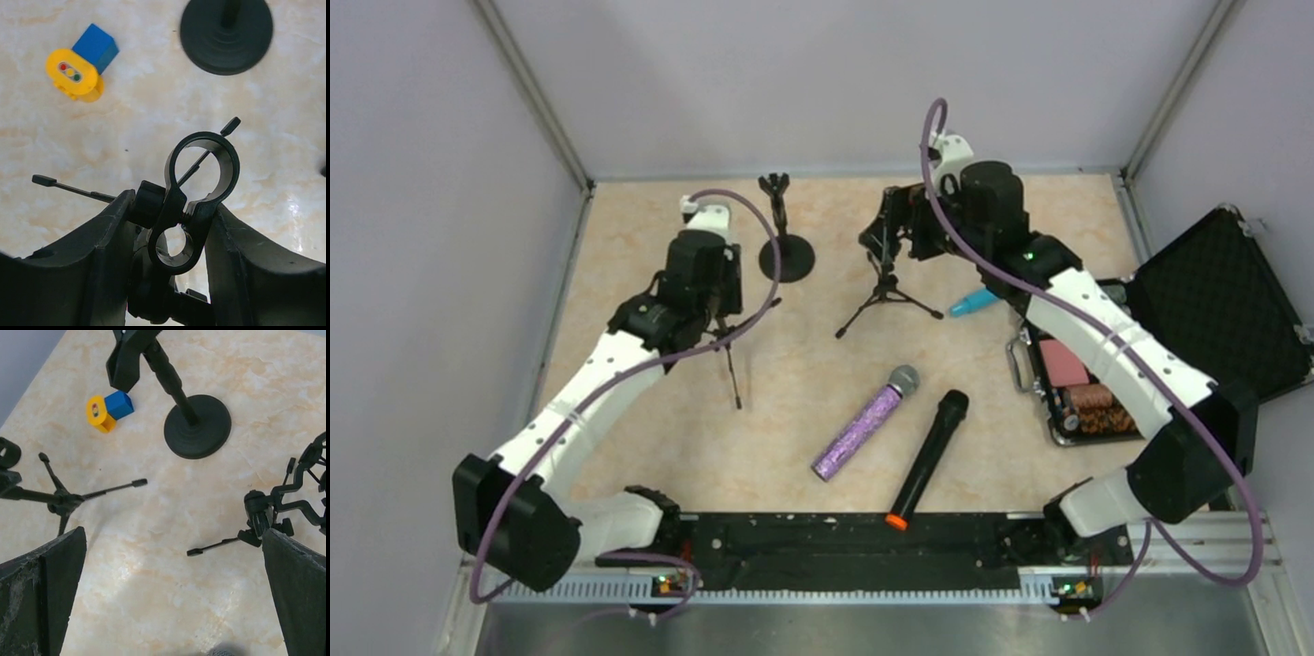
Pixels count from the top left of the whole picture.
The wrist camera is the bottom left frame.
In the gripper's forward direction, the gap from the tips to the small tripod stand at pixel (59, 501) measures 19 cm.
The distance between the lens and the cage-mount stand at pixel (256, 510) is 22 cm.
